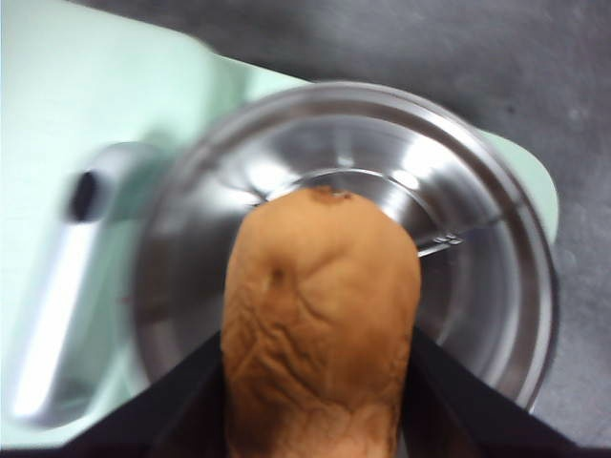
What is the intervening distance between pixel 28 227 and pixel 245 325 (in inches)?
7.98

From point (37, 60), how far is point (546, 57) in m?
0.294

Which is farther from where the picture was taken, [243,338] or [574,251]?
[574,251]

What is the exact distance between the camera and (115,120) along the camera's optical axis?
0.706ft

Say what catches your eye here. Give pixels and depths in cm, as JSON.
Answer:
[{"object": "potato", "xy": [321, 315], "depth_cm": 7.8}]

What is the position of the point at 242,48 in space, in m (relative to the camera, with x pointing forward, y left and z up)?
(0.303, 0.049, 0.126)

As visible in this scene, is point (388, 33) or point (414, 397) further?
point (388, 33)

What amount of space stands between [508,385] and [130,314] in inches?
5.49

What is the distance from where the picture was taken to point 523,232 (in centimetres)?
14.3

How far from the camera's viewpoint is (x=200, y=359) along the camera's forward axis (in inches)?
3.75

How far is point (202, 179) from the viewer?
0.162m

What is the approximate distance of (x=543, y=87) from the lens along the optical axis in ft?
0.882

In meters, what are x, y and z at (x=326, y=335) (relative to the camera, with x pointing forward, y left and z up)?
(0.078, -0.002, -0.020)

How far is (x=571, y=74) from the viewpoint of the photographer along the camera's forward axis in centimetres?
26.6

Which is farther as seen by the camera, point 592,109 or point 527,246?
point 592,109

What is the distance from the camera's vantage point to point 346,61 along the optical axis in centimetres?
29.1

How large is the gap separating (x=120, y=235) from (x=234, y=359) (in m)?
0.125

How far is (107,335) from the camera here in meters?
0.221
